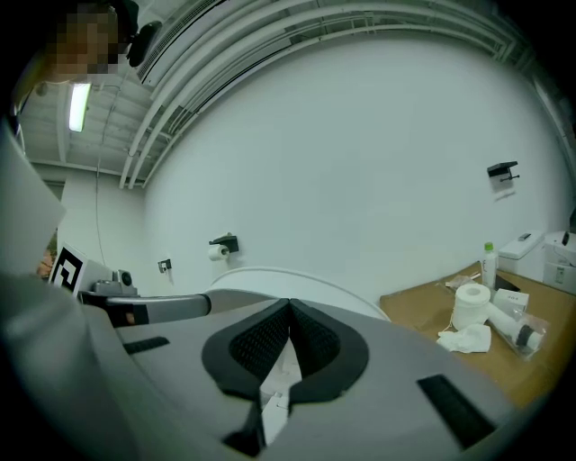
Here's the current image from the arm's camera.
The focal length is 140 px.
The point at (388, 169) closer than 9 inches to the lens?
No
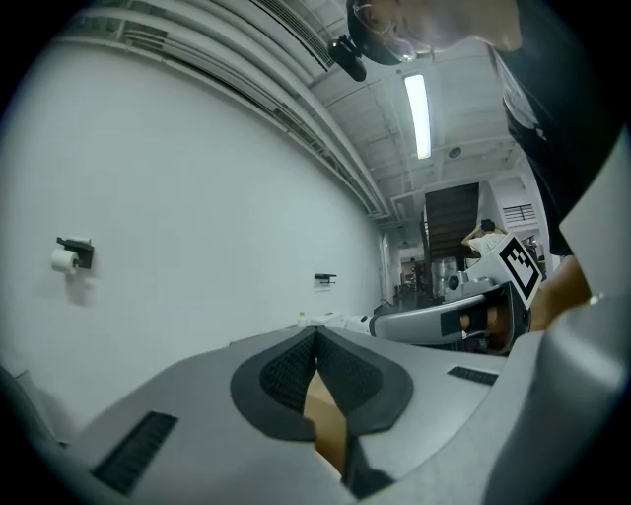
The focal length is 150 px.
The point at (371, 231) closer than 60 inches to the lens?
No
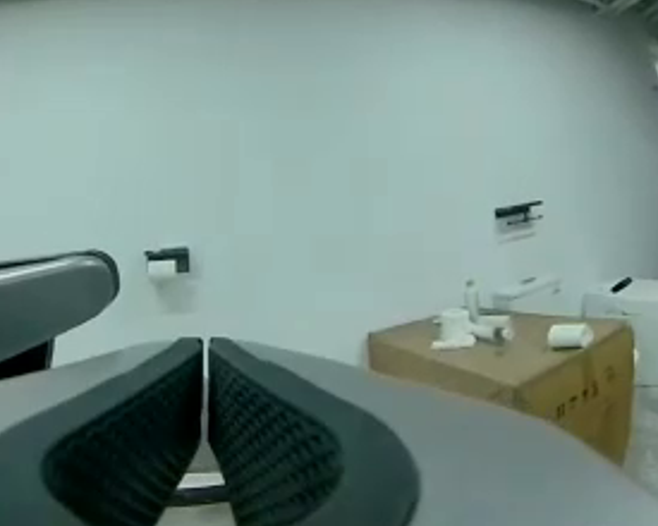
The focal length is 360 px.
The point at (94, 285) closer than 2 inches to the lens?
No
